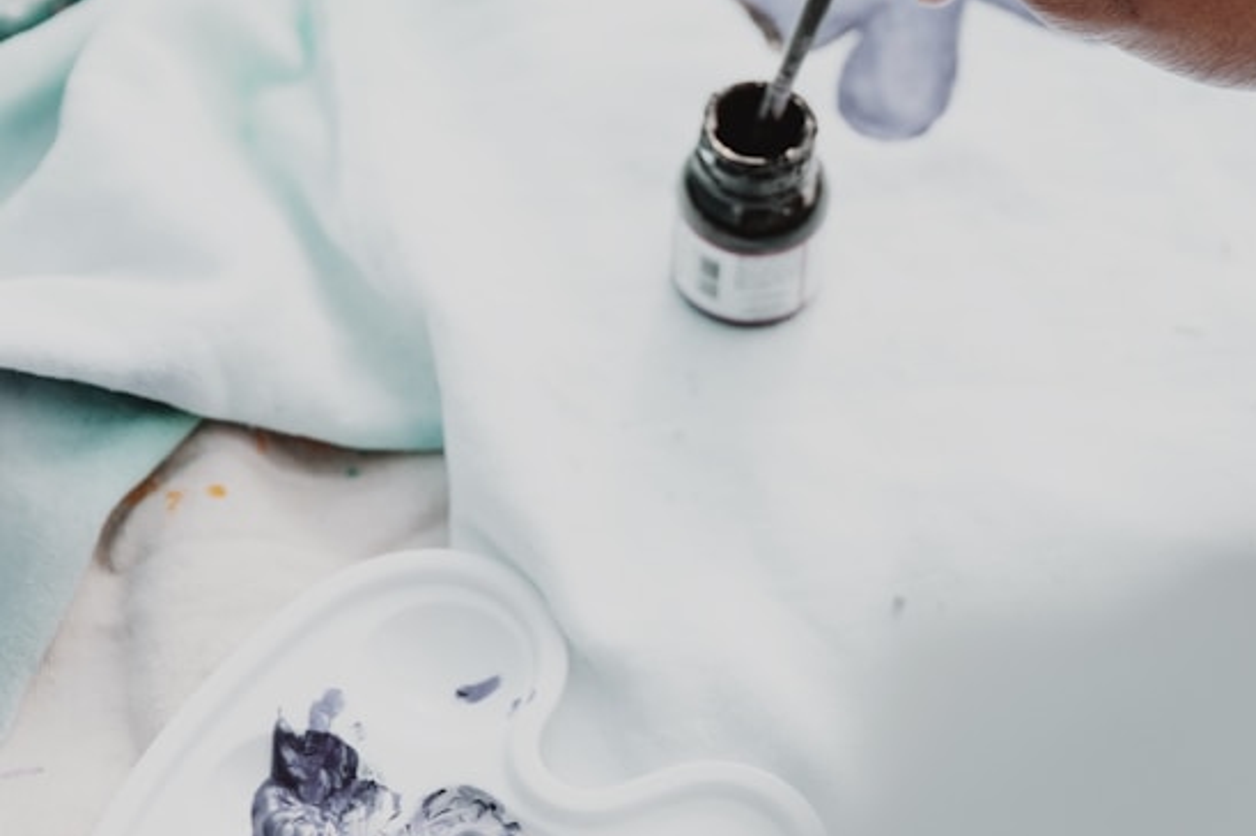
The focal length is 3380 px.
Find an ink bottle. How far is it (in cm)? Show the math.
Location: (749, 210)
Endpoints: (740, 327), (761, 81)
Size in the image = √((761 − 740)² + (327 − 81)²) = 247 px
Real size ≈ 6.1 cm
Depth = focal length × real size / size in the image = 3380 × 6.1 / 247 = 83.5 cm
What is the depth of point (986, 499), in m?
0.835
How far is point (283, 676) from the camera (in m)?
0.796
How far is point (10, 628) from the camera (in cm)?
79.8
